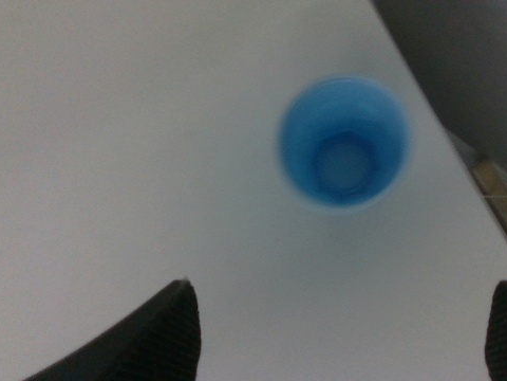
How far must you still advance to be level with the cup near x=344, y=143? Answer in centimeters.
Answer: 20.8 cm
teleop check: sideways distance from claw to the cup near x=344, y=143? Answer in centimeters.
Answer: Right: 1.2 cm
